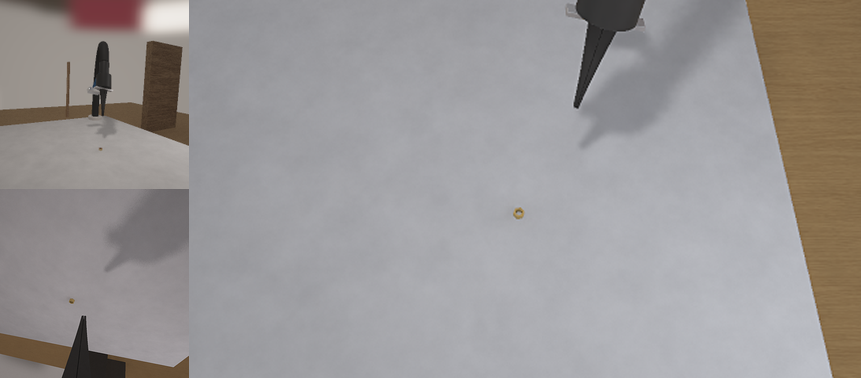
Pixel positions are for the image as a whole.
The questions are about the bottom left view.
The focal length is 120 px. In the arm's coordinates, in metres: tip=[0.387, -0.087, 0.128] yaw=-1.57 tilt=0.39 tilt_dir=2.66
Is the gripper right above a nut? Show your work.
Nut: pixel (71, 301)
Spot straight below the gripper: (97, 272)
Error right in the picture ≈ -0.060 m
Error up in the picture ≈ -0.098 m
Picture right, in the arm's axes = (cos(yaw), sin(yaw)) = (cos(-1.57), sin(-1.57)) = (0.001, -1.000)
Picture up, in the arm's axes = (-sin(yaw), cos(yaw)) = (1.000, 0.001)
Move = error right × picture right + error up × picture up = -0.060 × (0.001, -1.000) + (-0.098) × (1.000, 0.001) = (-0.098, 0.060) m
Target = tip + move = (0.387, -0.087) + (-0.098, 0.060) = (0.289, -0.027) m
Distance to move = √((-0.098)² + 0.060²) = 0.115 m
Lined up (within 0.02 m)? 0.115 ≥ 0.02, so no
